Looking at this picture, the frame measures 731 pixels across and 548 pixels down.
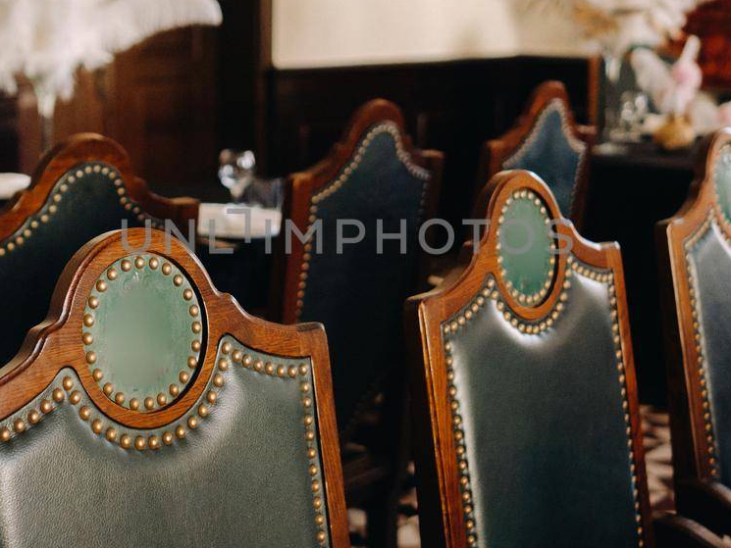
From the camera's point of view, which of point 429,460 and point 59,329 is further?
point 429,460

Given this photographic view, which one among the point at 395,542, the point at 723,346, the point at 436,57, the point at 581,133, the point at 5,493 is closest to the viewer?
the point at 5,493

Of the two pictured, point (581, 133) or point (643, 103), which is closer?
point (581, 133)

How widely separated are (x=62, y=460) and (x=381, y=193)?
1.73 meters

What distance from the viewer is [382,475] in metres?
2.80

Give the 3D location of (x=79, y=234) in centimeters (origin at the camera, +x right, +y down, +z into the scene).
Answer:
(-45, -6, 224)

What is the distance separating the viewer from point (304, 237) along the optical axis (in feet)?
8.66

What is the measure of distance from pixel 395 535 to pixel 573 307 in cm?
126

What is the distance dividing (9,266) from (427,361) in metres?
0.87

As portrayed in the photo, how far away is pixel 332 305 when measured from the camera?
108 inches

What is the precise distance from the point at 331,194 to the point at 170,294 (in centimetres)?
147

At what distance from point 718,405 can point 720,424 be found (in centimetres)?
3

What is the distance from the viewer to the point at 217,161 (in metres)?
6.80

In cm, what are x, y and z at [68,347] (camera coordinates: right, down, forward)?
(-24, 6, 116)

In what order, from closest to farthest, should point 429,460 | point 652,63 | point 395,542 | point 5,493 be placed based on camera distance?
point 5,493 < point 429,460 < point 395,542 < point 652,63

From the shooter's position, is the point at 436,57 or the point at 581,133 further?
the point at 436,57

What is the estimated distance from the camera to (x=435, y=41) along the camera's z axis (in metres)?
7.84

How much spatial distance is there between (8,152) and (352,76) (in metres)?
2.13

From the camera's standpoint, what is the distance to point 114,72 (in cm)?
629

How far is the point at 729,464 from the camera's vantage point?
2.04 metres

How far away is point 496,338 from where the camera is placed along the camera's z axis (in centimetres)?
159

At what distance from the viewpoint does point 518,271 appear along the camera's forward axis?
1.64 meters

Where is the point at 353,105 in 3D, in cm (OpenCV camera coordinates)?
(-6, -86, 727)
